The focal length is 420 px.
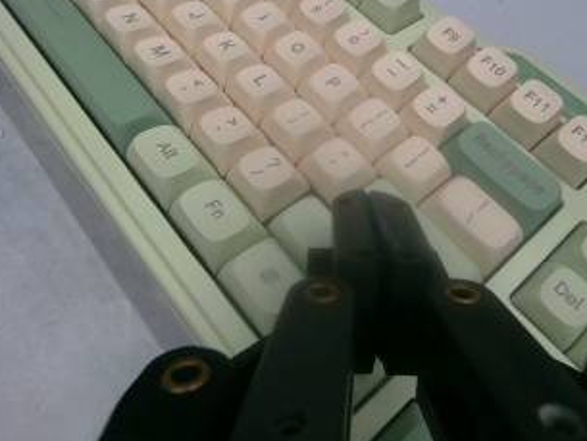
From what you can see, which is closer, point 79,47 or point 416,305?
point 416,305

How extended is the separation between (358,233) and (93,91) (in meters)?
0.095

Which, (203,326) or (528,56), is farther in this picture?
(528,56)

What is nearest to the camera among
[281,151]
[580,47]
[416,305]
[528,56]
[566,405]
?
[566,405]

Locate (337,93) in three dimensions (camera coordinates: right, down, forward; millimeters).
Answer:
(14, -41, 133)

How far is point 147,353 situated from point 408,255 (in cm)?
8.2

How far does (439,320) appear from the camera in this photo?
0.212 ft

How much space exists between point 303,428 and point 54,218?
0.121 meters

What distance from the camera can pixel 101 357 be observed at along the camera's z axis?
0.119 m

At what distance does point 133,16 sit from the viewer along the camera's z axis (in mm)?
145

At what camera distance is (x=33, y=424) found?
0.111 meters

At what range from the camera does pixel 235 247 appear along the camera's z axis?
0.356ft

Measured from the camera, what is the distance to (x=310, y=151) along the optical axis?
0.124 m

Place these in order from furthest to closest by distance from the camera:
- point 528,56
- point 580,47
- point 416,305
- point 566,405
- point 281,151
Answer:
1. point 580,47
2. point 528,56
3. point 281,151
4. point 416,305
5. point 566,405

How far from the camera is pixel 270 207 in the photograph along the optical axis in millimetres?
114

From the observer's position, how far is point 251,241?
11.0cm

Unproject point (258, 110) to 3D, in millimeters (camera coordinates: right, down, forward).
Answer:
(-10, -34, 130)

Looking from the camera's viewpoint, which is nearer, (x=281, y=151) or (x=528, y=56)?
(x=281, y=151)

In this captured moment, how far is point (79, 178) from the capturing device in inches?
5.36

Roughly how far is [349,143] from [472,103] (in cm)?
4.9

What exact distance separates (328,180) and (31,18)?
0.369ft

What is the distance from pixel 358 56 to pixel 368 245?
84 mm

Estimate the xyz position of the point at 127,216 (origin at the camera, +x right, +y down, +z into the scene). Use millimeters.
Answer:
(-45, -1, 119)
